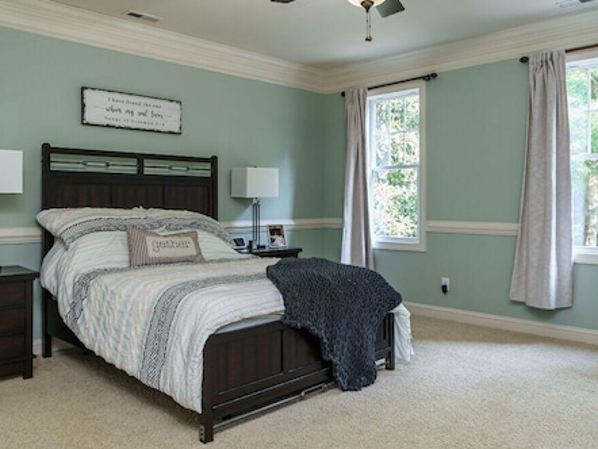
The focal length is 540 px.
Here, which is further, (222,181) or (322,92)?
(322,92)

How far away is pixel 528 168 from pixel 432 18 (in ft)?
4.97

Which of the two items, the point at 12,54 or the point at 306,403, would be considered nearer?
the point at 306,403

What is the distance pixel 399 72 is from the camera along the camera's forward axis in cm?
558

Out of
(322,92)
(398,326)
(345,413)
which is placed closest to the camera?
(345,413)

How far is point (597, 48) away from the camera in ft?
13.7

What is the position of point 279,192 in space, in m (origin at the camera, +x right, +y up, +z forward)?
(-0.21, 0.35, 5.87)

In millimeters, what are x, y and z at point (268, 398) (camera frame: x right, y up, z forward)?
(-157, -915, 2886)

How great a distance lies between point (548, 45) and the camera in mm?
4478

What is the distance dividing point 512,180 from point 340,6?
7.09 feet

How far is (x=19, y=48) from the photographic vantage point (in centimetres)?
406

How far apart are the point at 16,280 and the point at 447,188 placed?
3747 millimetres

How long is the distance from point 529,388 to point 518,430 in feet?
2.24

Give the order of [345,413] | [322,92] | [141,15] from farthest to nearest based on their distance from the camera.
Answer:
[322,92] > [141,15] > [345,413]

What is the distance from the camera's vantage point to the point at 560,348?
13.8 ft

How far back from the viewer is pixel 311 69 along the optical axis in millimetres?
6088

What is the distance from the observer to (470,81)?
5033mm

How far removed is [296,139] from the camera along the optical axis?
6056mm

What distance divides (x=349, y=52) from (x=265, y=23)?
1197mm

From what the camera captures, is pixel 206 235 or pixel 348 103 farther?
pixel 348 103

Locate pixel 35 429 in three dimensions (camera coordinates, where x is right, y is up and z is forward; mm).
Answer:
(-1317, -1026, 2801)

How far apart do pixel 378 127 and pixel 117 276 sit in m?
3.49

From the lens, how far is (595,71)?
14.1 feet
